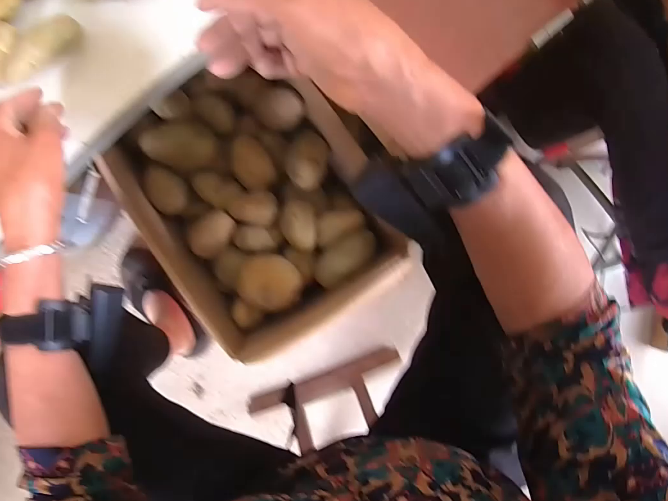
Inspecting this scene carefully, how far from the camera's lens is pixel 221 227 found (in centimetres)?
53.3

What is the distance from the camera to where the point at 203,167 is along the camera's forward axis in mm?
513

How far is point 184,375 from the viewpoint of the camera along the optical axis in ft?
2.294

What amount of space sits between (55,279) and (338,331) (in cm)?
56.4

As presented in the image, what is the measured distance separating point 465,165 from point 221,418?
2.305 ft

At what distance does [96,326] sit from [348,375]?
1.835 ft

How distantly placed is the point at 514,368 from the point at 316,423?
1.781 ft

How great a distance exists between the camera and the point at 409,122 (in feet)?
0.675

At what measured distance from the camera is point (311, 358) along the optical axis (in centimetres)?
72.6

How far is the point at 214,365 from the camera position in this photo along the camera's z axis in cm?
70.7

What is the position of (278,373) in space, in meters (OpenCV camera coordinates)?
(-0.101, 0.233, 0.720)

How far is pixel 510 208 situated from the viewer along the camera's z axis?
0.212m

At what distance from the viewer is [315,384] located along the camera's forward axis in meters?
0.737

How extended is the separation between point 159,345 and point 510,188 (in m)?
0.483

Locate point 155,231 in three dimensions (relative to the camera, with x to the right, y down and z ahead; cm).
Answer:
(-23.1, -2.7, 47.7)

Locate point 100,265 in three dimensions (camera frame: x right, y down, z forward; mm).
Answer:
(-443, 24, 659)

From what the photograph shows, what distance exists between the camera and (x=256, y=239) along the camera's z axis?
536 mm
